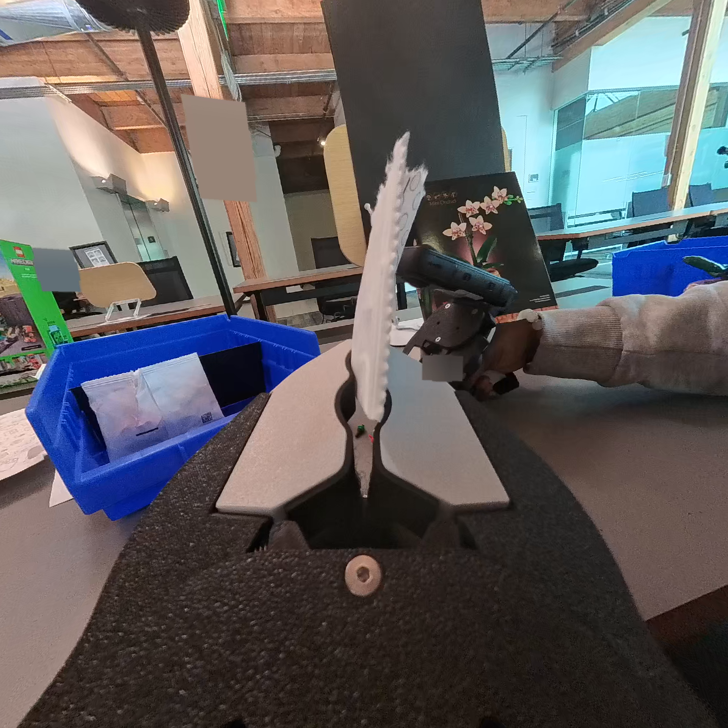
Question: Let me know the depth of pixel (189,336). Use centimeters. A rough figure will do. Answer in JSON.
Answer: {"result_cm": 48}

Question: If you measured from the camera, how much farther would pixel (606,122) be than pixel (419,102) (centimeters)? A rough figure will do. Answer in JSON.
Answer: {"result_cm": 394}

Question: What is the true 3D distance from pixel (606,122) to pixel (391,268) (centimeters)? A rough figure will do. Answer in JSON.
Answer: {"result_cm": 665}

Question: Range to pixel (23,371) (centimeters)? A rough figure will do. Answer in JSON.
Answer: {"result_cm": 61}

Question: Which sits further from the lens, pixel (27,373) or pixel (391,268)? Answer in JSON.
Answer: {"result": "pixel (27,373)"}

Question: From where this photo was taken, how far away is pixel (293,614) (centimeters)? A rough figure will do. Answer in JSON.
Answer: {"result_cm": 5}

